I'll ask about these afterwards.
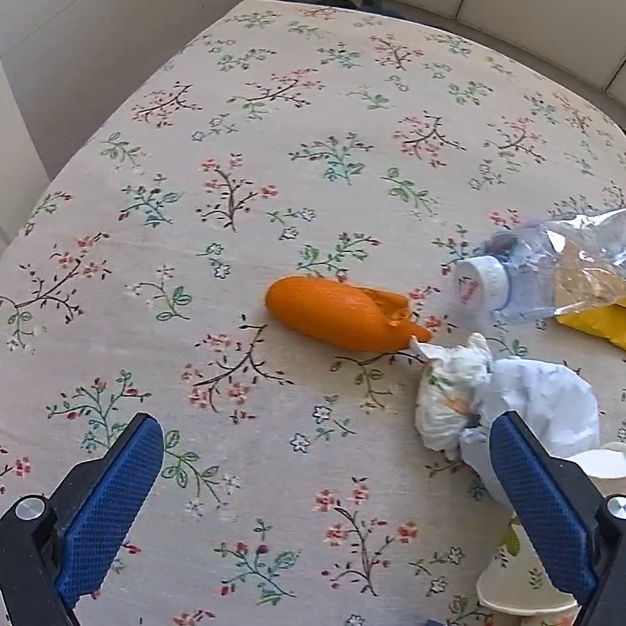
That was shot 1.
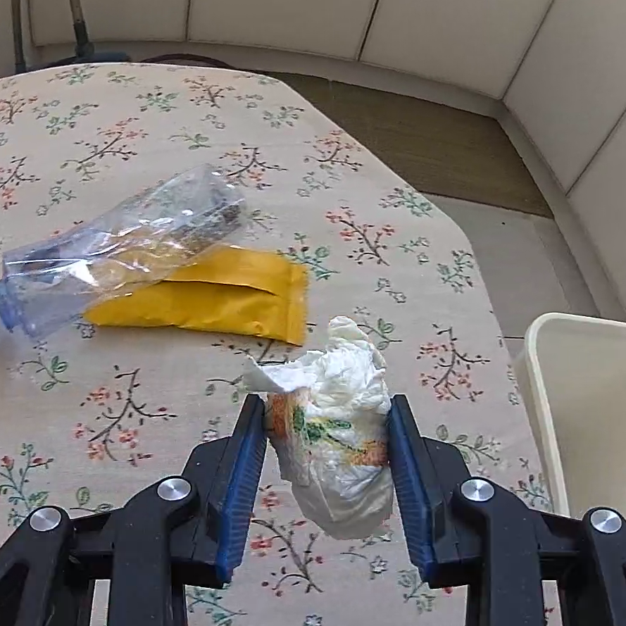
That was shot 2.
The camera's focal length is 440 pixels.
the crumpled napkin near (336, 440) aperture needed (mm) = 31
